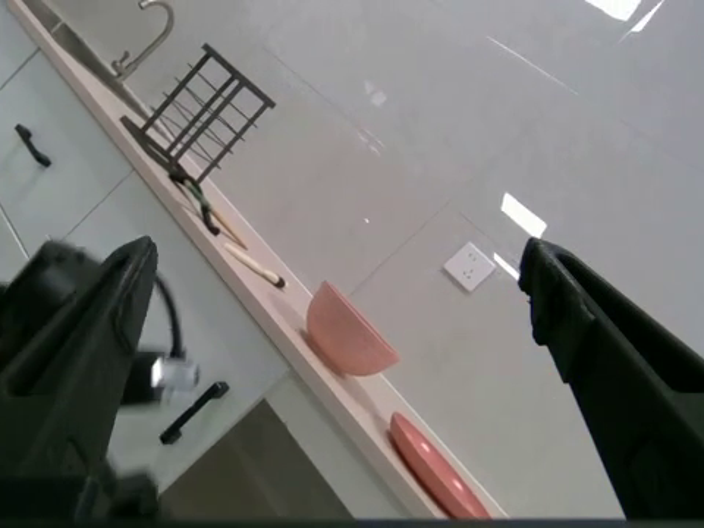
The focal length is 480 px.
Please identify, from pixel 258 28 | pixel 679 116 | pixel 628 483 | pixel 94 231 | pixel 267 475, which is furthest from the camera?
pixel 258 28

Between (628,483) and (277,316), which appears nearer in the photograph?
(628,483)

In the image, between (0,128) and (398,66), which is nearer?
(0,128)

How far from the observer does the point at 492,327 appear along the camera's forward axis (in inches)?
42.54

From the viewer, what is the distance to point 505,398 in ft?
3.399

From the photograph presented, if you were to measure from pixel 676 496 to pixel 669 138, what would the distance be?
1.240 m

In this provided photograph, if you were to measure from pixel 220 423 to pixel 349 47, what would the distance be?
117.2 cm

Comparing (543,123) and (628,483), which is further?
(543,123)

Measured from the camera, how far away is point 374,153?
1.268 meters

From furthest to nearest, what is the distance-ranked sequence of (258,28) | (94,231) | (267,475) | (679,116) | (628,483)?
1. (258,28)
2. (679,116)
3. (94,231)
4. (267,475)
5. (628,483)

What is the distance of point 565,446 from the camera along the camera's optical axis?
3.236 ft

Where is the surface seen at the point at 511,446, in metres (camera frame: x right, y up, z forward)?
(0.323, -0.376, 1.008)

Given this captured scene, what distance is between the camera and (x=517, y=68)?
1228 mm

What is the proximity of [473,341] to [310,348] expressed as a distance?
0.590 m

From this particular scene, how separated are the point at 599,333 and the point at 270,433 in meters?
0.488

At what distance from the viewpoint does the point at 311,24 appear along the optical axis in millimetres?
1436

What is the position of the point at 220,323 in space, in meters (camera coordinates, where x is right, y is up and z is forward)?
(-0.165, -0.075, 0.583)

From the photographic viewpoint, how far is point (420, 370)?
109.4 centimetres

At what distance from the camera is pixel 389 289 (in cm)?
116.1

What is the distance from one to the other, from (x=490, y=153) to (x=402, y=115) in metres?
0.253

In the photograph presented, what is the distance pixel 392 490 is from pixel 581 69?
1.110 m

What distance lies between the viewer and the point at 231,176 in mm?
1372

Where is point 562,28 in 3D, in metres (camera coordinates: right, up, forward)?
(0.517, 0.583, 1.224)
